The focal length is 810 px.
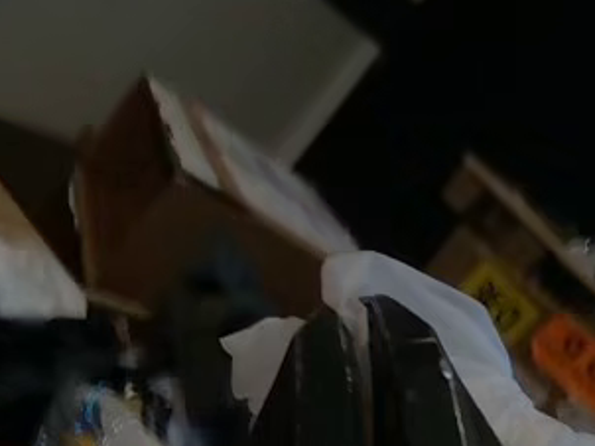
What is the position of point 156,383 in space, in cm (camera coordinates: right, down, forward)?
(-5.8, 6.6, 32.7)

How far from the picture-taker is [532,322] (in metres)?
0.795

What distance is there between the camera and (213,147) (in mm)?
636

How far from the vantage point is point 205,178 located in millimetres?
541

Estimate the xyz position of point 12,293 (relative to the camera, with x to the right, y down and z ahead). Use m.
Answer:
(-0.114, 0.028, 0.315)

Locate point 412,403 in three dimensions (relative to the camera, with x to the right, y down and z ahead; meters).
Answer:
(0.012, 0.018, 0.081)

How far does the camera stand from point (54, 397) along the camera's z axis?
293 mm

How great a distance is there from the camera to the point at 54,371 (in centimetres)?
30.0

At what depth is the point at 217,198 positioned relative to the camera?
0.539 meters

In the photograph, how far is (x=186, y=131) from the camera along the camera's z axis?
618 mm

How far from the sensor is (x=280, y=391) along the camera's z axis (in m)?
0.084

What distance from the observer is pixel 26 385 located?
290 mm
